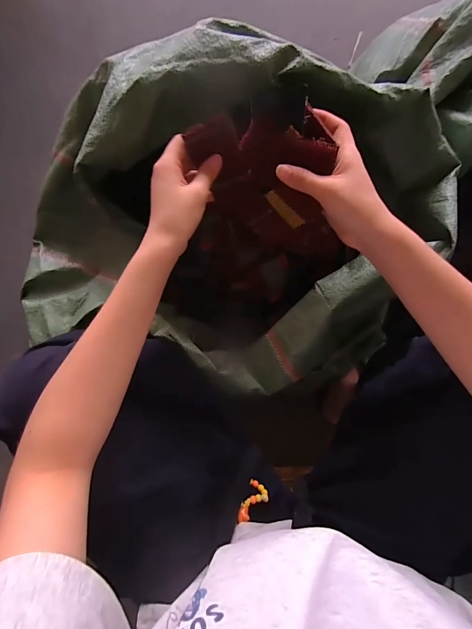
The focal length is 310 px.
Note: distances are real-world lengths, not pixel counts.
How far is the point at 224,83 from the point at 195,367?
35.6 cm

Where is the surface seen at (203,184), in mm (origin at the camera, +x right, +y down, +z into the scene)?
(-33, -134, 316)

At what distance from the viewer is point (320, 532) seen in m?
0.269

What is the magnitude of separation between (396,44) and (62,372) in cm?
83.6

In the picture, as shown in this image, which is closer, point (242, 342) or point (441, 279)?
point (441, 279)

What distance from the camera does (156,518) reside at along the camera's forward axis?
1.079ft

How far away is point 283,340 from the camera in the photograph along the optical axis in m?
0.506

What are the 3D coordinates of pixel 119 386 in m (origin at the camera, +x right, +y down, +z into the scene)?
(-0.113, 0.070, 0.299)

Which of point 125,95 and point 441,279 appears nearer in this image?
point 441,279

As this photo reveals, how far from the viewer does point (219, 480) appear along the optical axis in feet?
1.310

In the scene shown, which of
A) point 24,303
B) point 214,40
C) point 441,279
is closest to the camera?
point 441,279

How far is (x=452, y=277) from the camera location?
26.7cm

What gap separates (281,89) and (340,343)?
16.03 inches

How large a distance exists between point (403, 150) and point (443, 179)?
0.078 meters

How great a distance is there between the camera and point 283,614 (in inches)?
8.20

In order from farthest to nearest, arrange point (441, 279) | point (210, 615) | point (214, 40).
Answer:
point (214, 40)
point (441, 279)
point (210, 615)

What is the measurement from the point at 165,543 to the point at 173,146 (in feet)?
1.353

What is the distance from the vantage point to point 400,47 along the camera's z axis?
60.7 cm

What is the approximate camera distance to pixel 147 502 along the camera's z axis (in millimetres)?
329

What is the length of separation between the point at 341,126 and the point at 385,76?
456 millimetres

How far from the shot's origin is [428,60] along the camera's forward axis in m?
0.572

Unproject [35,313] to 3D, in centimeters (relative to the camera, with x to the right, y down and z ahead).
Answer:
(-37.3, -0.2, 57.3)

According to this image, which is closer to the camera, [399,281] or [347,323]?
[399,281]
